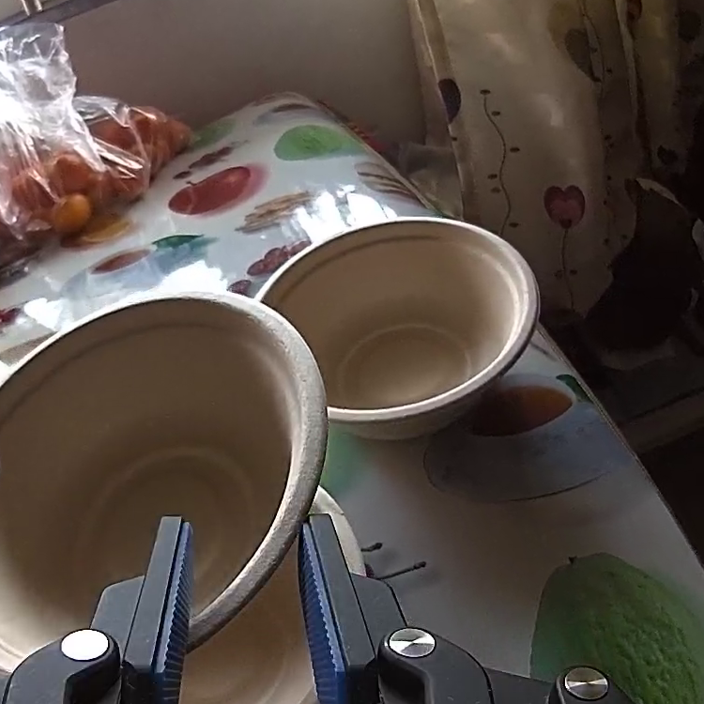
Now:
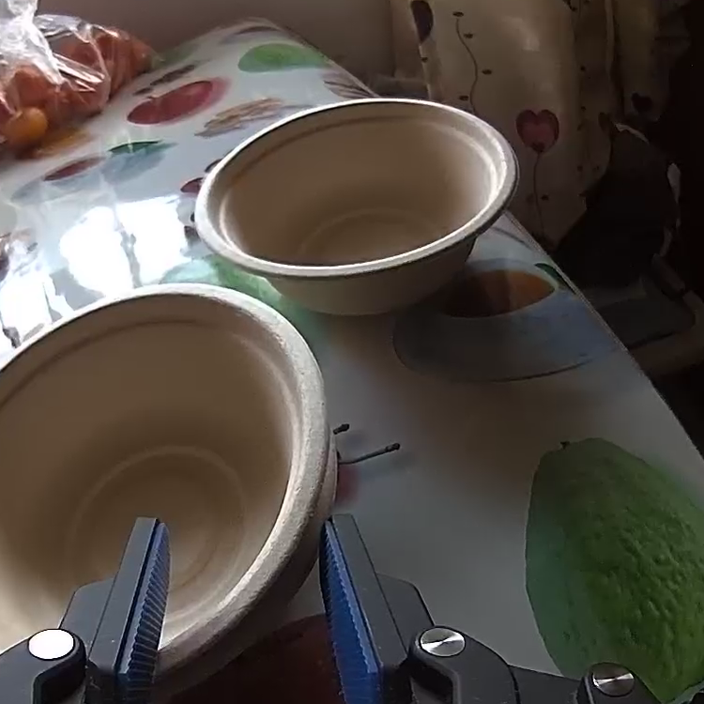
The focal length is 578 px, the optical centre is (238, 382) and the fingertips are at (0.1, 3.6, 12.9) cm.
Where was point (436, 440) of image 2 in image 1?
[459, 558]
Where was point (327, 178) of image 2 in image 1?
[366, 294]
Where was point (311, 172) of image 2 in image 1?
[352, 288]
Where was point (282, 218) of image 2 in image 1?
[326, 332]
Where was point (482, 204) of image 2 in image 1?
[508, 334]
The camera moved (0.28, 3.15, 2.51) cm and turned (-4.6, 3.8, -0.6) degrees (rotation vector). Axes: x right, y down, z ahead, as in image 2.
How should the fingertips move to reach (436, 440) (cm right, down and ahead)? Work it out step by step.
In image 1: (459, 558)
Lens distortion: too large to triangulate
Depth by eye ≈ 18.4 cm
Right of the camera ≈ 6.6 cm
Down from the camera ≈ 1.9 cm
From the fingertips = (right, down, depth) − fingertips = (6.6, 1.9, 18.4) − (0.1, 3.6, 12.9) = (6.5, -1.7, 5.5) cm
Would closing now pinch that exact spot? no
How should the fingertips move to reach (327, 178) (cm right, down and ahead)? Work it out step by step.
In image 1: (366, 294)
Lens distortion: too large to triangulate
Depth by eye ≈ 26.5 cm
Right of the camera ≈ 4.3 cm
Down from the camera ≈ -9.9 cm
From the fingertips = (right, down, depth) − fingertips = (4.3, -9.9, 26.5) − (0.1, 3.6, 12.9) = (4.2, -13.5, 13.6) cm
Would closing now pinch that exact spot? no
